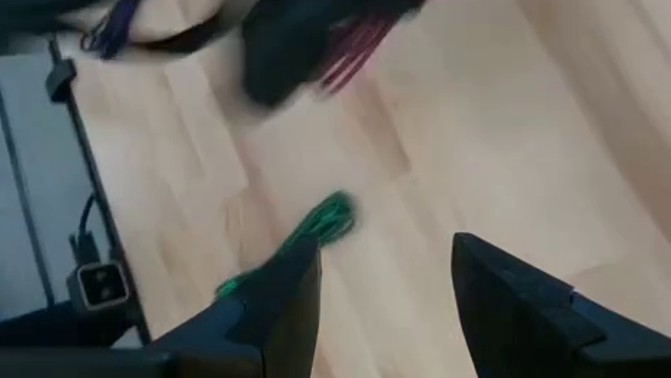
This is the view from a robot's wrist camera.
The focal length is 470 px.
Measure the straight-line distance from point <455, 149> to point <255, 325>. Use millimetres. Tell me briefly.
Straight-line distance, point <455, 149> to point <255, 325>: 264 mm.
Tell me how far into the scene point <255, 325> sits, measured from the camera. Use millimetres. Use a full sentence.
Point <255, 325> appears at a camera distance of 64 mm.
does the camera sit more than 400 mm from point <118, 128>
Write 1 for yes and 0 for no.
1
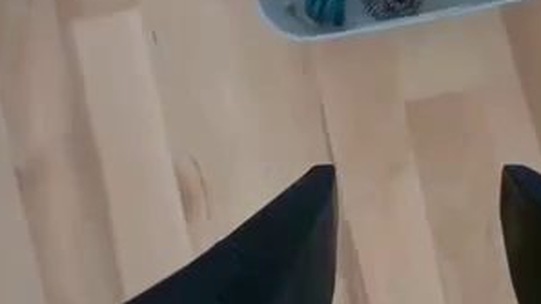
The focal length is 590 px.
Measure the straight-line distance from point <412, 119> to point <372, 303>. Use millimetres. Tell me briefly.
Straight-line distance, point <412, 119> to point <372, 303>: 110 mm.
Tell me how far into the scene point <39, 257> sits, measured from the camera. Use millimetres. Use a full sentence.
Point <39, 257> appears at a camera distance of 378 mm.
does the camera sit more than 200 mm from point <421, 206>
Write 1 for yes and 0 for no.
1
